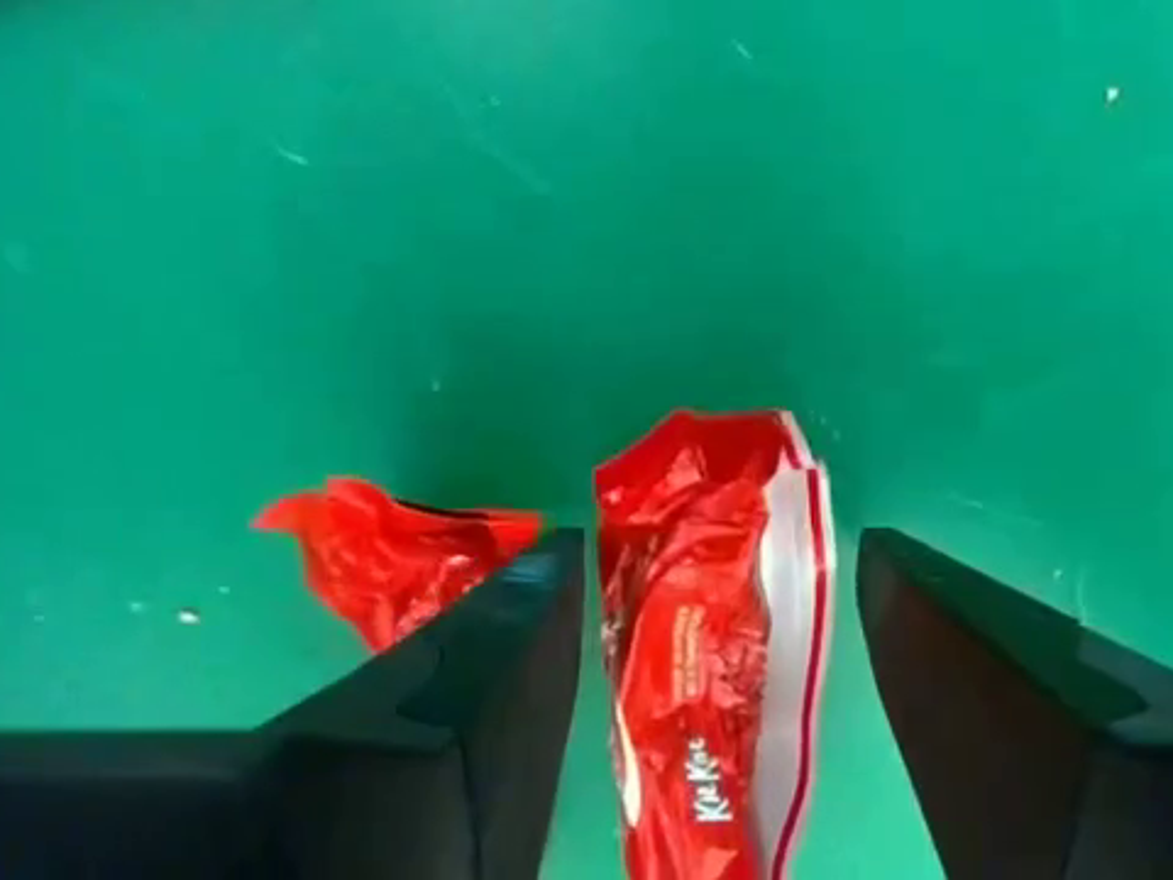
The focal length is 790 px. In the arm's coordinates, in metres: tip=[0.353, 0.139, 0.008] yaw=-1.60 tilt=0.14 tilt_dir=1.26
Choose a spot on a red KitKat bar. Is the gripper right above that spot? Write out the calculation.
Red KitKat bar: at (707, 622)
Where the gripper would land: (743, 570)
Error right in the image: about -0.004 m
Error up in the image: about -0.001 m
Image right, in the arm's axes = (cos(yaw), sin(yaw)) = (cos(-1.60), sin(-1.60)) = (-0.029, -1.000)
Image up, in the arm's axes = (-sin(yaw), cos(yaw)) = (1.000, -0.029)
Move = error right * image right + error up * image up = -0.004 * (-0.029, -1.000) + (-0.001) * (1.000, -0.029) = (-0.001, 0.004) m
New position = tip + move = (0.353, 0.139) + (-0.001, 0.004) = (0.352, 0.143) m
Distance to move = sqrt((-0.001)^2 + 0.004^2) = 0.004 m
Lined up (within 0.02 m)? 0.004 < 0.02, so yes
